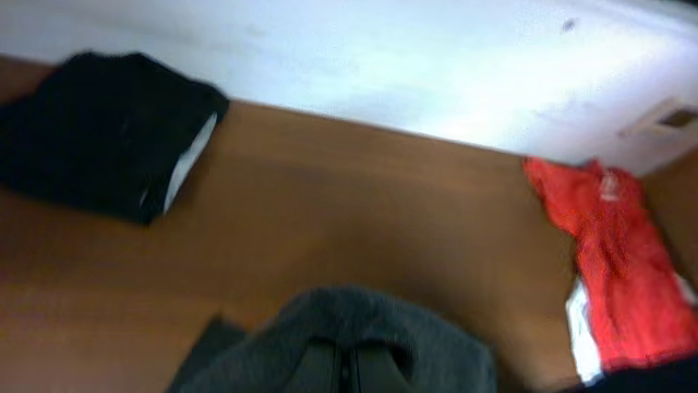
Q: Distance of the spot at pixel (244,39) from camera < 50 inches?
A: yes
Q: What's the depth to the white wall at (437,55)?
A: Maybe 27.1 inches.
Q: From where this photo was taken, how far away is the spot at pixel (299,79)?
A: Its depth is about 28.9 inches.
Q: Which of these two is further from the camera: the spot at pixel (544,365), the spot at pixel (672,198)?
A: It's the spot at pixel (672,198).
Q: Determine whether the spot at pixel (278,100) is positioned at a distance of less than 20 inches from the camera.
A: no
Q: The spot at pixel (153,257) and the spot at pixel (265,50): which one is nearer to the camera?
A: the spot at pixel (153,257)
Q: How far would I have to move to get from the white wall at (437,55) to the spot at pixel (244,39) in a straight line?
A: Somewhere around 14.5 inches.
